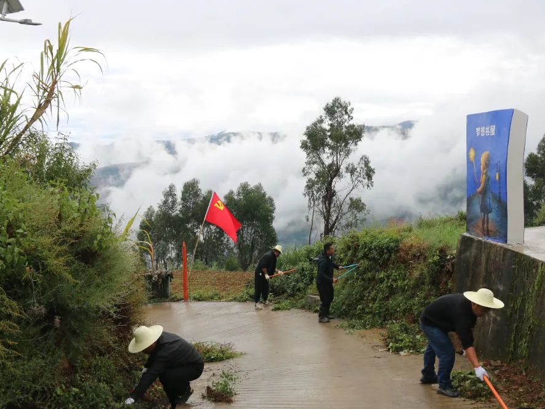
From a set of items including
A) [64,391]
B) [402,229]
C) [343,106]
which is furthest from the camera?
[343,106]

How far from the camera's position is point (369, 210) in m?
36.7

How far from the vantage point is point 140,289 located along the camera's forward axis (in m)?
9.07

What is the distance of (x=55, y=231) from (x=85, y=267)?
725mm

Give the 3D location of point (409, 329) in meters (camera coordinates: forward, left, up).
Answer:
(11.06, -2.45, -2.24)

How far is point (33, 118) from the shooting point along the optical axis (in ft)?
28.9

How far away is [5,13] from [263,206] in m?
46.6

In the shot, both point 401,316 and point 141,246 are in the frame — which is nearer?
point 141,246

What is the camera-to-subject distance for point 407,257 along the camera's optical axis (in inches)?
488

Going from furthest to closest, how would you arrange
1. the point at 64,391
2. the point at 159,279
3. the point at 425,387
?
the point at 159,279
the point at 425,387
the point at 64,391

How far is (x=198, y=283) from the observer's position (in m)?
21.4

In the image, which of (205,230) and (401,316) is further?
(205,230)

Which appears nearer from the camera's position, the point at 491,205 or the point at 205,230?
the point at 491,205

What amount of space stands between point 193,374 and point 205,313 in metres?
7.96

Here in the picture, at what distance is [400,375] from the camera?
29.1 ft

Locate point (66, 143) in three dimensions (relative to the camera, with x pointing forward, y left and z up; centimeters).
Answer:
(1086, 361, 107)

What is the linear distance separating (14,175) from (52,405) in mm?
2557

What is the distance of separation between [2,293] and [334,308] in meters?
8.99

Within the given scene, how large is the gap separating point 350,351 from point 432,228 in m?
5.62

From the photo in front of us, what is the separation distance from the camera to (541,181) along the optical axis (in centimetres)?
3931

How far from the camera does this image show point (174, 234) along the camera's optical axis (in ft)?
184

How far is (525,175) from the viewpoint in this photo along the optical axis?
142 ft

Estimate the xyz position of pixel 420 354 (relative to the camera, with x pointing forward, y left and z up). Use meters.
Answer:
(10.00, -2.40, -2.42)
